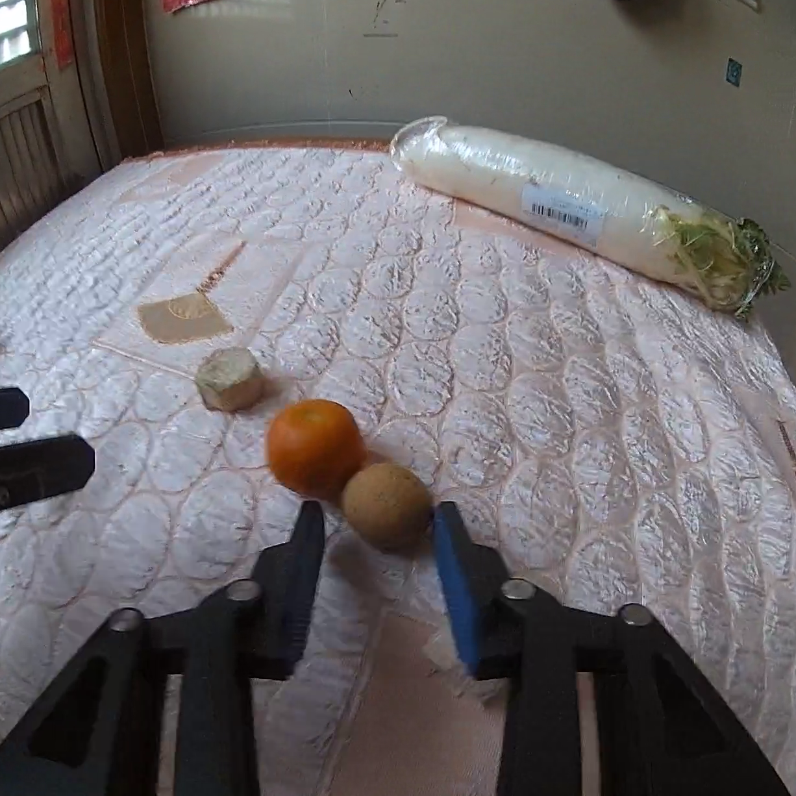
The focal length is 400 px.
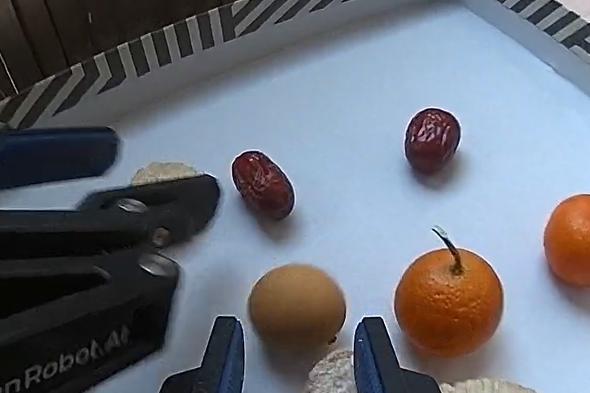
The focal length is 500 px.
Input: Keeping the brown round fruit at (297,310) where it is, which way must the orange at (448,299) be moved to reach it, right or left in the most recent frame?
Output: Left.
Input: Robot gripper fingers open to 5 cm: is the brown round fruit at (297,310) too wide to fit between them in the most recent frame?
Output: No.
